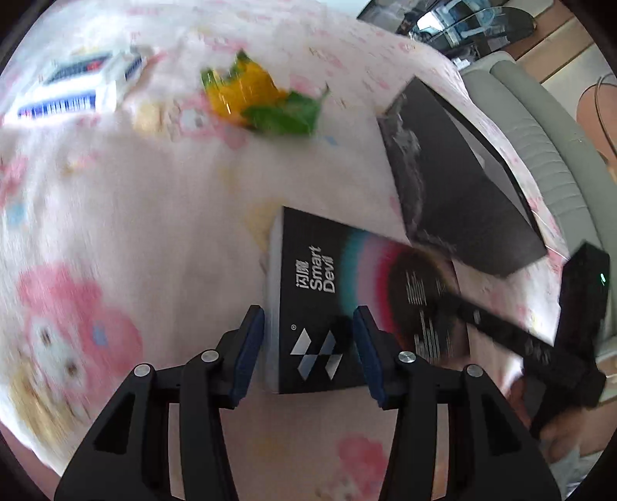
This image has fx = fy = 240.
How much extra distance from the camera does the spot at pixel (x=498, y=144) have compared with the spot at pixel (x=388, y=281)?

43.7 centimeters

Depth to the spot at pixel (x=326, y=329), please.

11.6 centimeters

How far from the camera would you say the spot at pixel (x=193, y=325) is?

10.0 centimeters

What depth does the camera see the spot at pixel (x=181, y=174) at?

12.9 centimeters

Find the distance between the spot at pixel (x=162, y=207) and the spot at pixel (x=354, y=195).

15.5 centimeters

